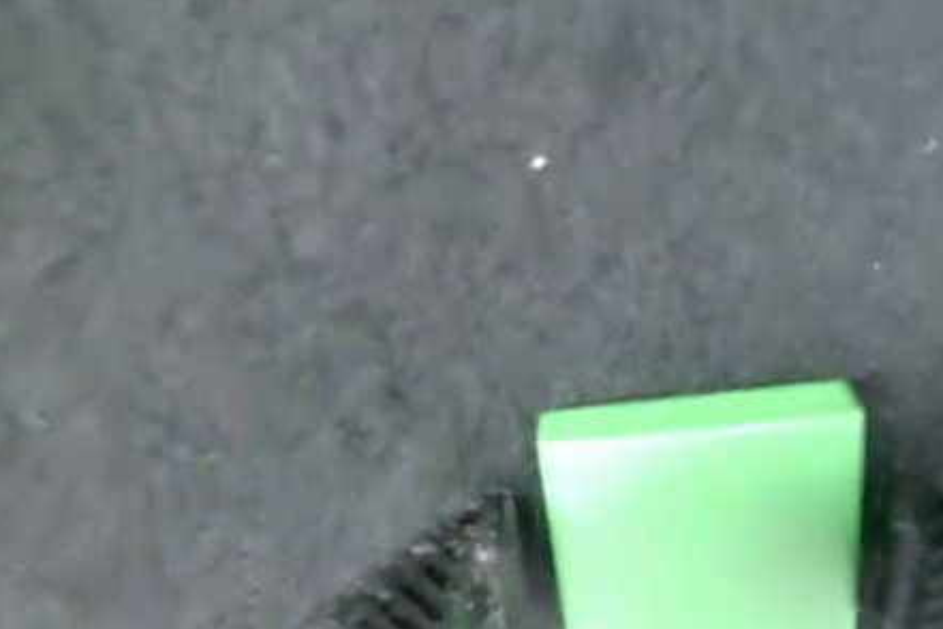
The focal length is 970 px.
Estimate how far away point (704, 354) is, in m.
0.114
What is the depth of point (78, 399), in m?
0.116
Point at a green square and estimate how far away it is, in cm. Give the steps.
Pixel: (704, 512)
Edge pixels: (553, 550), (859, 518)
Span in pixels = √((859 - 553)² + (550 - 518)²) = 308 px
True span ≈ 3.7 cm
Depth = focal length · true span / span in pixels = 970 · 3.7 / 308 = 11.7 cm
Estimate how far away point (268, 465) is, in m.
0.118
